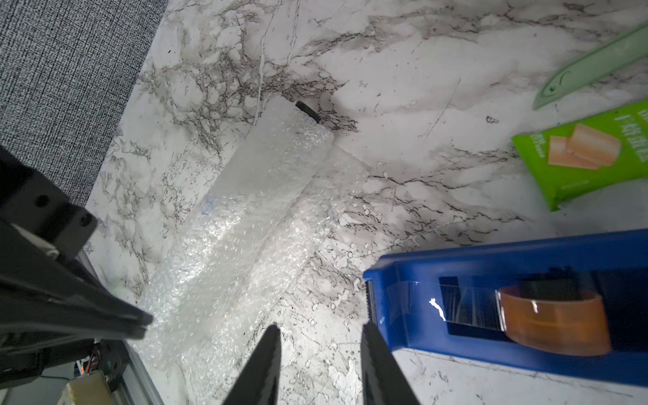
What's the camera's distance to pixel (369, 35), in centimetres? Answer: 28.1
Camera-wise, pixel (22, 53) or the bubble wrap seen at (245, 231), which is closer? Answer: bubble wrap seen at (245, 231)
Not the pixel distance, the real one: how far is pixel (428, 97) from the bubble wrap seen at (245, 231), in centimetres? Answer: 21.7
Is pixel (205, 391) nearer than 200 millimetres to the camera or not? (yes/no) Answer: no
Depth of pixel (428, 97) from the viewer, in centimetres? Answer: 23.8
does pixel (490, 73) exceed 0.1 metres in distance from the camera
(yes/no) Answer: yes
